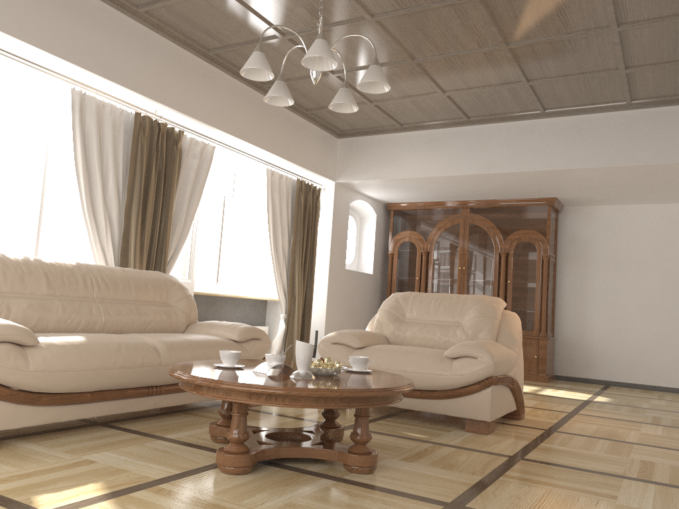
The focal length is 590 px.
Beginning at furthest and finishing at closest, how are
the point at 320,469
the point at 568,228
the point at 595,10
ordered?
the point at 568,228 → the point at 595,10 → the point at 320,469

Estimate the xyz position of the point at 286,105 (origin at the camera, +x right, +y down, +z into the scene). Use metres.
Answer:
(-0.29, -0.83, 3.26)

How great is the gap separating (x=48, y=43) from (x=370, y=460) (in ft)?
11.3

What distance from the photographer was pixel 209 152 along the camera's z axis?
5.62 metres

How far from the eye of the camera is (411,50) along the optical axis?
491 cm

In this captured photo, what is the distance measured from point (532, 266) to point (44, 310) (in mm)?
5871

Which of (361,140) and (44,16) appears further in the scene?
(361,140)

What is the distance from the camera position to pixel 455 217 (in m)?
8.03

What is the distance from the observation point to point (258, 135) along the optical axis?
6003mm

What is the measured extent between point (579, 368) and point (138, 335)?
601cm

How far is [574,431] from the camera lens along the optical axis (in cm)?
395

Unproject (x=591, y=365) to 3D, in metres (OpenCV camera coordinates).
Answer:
(3.22, 1.42, 7.50)

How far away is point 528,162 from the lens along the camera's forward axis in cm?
620

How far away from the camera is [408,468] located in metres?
2.71

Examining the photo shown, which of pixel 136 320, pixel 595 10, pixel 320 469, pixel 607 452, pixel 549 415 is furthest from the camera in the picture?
pixel 549 415

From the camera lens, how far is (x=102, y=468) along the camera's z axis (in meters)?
2.38

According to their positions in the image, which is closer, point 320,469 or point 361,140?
point 320,469

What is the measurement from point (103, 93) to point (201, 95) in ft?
3.22

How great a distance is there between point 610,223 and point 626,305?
1.07m

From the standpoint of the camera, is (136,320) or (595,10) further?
(595,10)

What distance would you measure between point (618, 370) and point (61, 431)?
21.6ft

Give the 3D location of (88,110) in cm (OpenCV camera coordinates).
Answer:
(-191, -110, 448)

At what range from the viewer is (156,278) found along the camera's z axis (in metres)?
4.19
